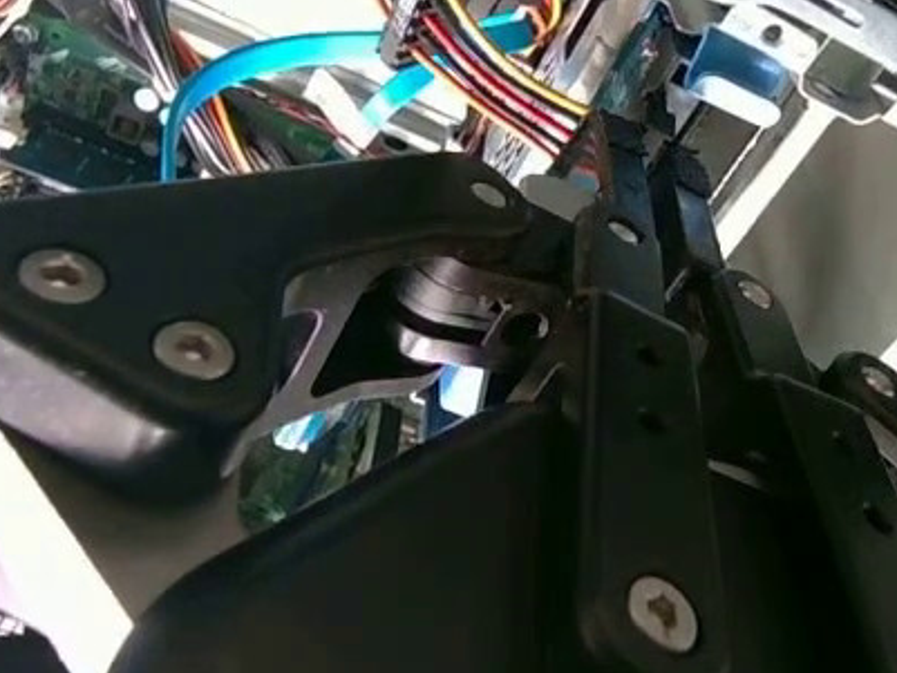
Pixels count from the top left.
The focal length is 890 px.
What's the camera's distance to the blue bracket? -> 15 centimeters.
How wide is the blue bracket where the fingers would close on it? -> 1 centimeter.
